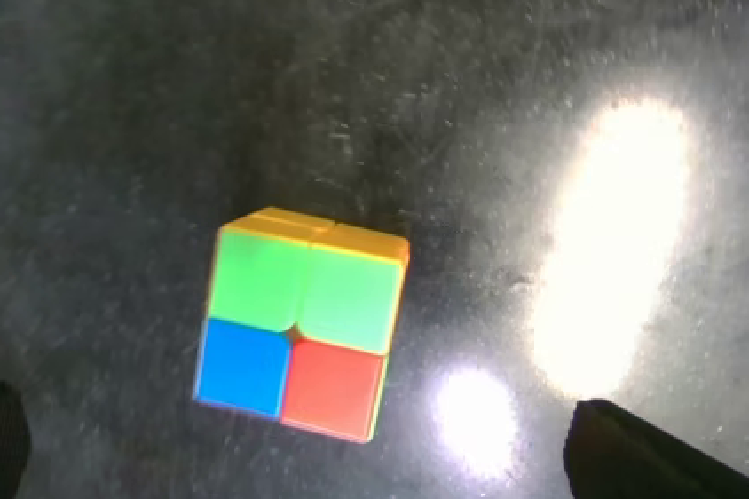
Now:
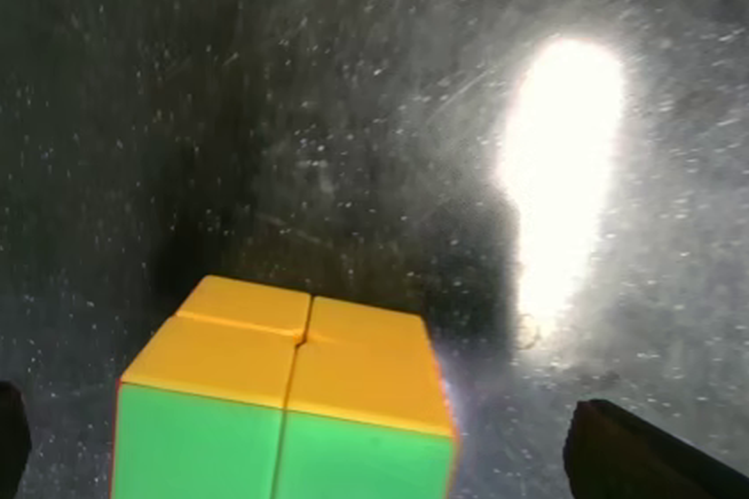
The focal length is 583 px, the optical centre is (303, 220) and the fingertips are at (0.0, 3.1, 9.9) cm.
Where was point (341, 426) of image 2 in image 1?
[342, 258]
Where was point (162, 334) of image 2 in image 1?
[242, 218]
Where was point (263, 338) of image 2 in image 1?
[302, 227]
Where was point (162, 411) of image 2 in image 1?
[243, 245]
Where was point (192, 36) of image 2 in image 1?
[267, 55]
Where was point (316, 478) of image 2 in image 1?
[328, 285]
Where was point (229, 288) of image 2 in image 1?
[283, 211]
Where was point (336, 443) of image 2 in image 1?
[339, 267]
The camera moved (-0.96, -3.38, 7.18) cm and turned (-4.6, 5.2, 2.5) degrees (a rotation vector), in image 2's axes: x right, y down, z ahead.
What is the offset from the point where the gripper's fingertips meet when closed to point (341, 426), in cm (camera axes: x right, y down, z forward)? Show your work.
Match in image 1: (342, 258)
Lens distortion: small
Without the rotation = (342, 258) rotated by (4.6, -5.2, -2.5) degrees = (290, 211)
Disparity in y = 211 - 426 = -215 px
Pixels from centre = 211 - 220 = -9 px
Depth = (focal length · move down - pixels from centre · move ahead) / disparity = (583 · (-3.38) - (-9) · 7.18) / (-215) = (-1970.54 - (-64.62)) / (-215) = -1905.92 / (-215) = 8.9 cm
Right of the camera = (x - centre x) · depth / focal length = (341 - 303) · 8.9 / 583 = 0.6 cm
Down from the camera = (y - centre y) · depth / focal length = (426 - 220) · 8.9 / 583 = 3.1 cm
Offset = (right, down, depth) - fingertips = (0.6, 3.1, 8.9) - (0.0, 3.1, 9.9) = (0.6, 0.0, -1.0) cm
Is that point where the fingertips would close? yes
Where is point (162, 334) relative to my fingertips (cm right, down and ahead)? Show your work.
Match in image 1: (242, 218)
Lens distortion: small
Without the rotation = (242, 218) rotated by (4.6, -5.2, -2.5) degrees = (186, 175)
Disparity in y = 175 - 334 = -159 px
Pixels from centre = 175 - 220 = -45 px
Depth = (focal length · move down - pixels from centre · move ahead) / disparity = (583 · (-3.38) - (-45) · 7.18) / (-159) = (-1970.54 - (-323.1)) / (-159) = -1647.44 / (-159) = 10.4 cm
Right of the camera = (x - centre x) · depth / focal length = (162 - 303) · 10.4 / 583 = -2.5 cm
Down from the camera = (y - centre y) · depth / focal length = (334 - 220) · 10.4 / 583 = 2.0 cm
Offset = (right, down, depth) - fingertips = (-2.5, 2.0, 10.4) - (0.0, 3.1, 9.9) = (-2.5, -1.1, 0.5) cm
Is that point where the fingertips would close? maybe
